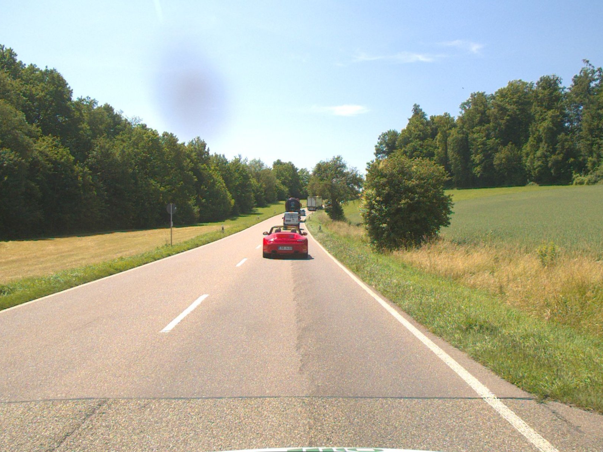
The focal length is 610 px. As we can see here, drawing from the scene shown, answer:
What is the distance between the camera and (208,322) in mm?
9412

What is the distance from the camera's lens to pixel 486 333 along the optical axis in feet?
24.5

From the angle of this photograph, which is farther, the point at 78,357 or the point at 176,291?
the point at 176,291

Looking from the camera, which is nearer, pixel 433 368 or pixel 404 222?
pixel 433 368

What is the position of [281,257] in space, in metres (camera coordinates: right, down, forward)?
(-0.83, 1.25, 25.26)

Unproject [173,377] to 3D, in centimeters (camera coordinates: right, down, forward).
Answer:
(-128, 145, 610)

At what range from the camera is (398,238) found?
111 ft

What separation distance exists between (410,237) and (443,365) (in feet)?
91.9

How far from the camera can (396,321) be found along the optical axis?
9598mm

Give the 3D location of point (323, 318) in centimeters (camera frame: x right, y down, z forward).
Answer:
(35, 141, 975)

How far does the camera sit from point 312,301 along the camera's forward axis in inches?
463

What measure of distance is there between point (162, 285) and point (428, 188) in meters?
22.5

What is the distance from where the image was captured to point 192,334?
8.34 metres

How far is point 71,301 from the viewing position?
485 inches

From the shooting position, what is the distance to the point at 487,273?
1802 cm

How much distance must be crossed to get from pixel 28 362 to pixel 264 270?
1192 cm

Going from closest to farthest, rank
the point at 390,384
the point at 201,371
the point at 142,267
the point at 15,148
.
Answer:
the point at 390,384 < the point at 201,371 < the point at 142,267 < the point at 15,148

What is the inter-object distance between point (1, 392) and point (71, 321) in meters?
4.17

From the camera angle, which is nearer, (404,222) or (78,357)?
(78,357)

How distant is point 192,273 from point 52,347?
33.5 feet

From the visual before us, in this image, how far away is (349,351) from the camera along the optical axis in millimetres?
7370

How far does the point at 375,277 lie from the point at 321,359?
902cm

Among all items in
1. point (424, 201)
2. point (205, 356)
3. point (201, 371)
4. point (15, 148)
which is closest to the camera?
point (201, 371)
